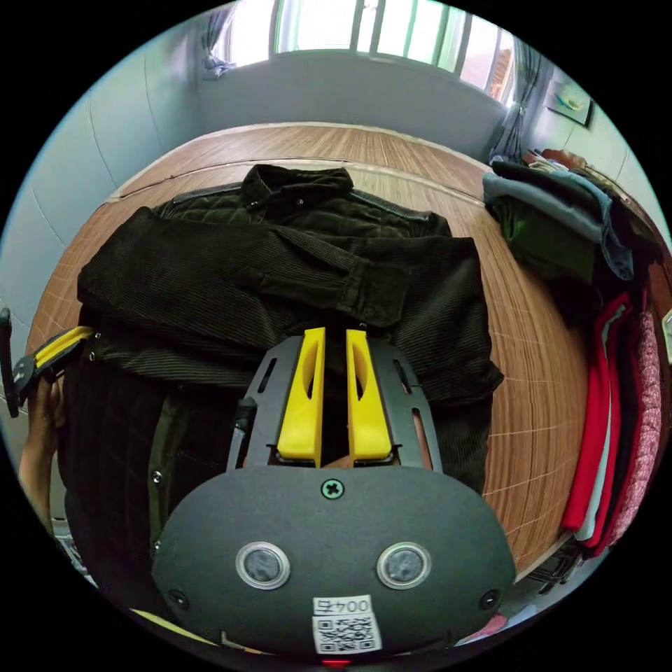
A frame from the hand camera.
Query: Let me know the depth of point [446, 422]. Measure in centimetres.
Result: Depth: 16.3 centimetres.
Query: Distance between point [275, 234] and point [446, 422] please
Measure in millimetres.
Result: Estimated: 288 millimetres.
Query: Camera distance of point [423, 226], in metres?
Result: 0.271 metres.
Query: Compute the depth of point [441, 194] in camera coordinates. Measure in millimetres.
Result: That's 371 millimetres.
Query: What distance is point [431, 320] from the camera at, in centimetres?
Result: I'd estimate 19.1 centimetres.
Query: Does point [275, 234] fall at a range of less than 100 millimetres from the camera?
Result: no
